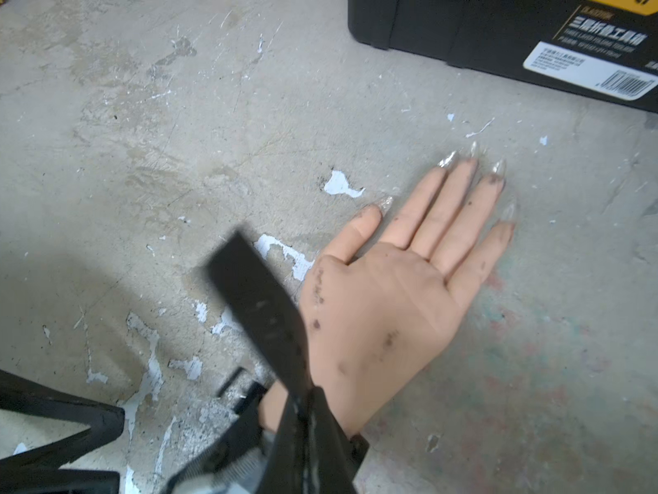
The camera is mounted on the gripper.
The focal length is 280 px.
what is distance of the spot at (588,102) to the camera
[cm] Its depth is about 25.3 centimetres.
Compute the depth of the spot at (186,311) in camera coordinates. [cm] 19.0 centimetres.
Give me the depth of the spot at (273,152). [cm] 23.4 centimetres, roughly.
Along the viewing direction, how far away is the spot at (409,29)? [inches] Somewhere near 9.8 inches.
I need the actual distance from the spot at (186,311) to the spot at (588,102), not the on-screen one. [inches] It comes to 14.1 inches.
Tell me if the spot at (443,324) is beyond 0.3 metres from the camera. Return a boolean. false
